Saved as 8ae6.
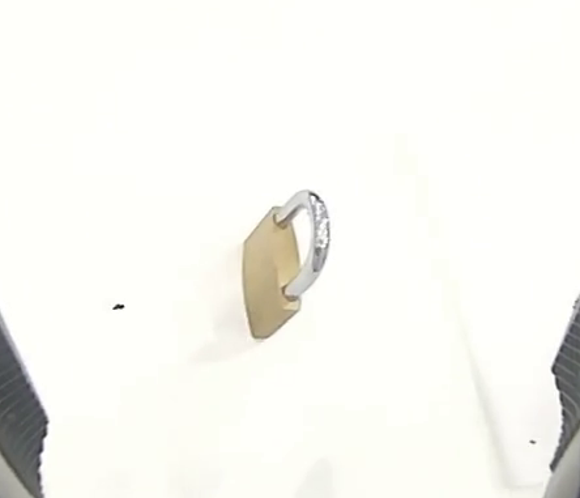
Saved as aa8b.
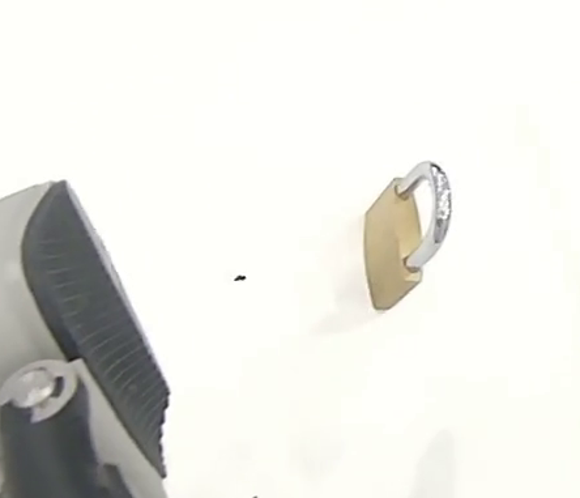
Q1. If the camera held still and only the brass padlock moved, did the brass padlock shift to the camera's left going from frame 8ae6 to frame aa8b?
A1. no

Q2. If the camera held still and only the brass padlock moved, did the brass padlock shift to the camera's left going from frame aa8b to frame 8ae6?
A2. yes

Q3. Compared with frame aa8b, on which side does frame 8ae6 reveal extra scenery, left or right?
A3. right

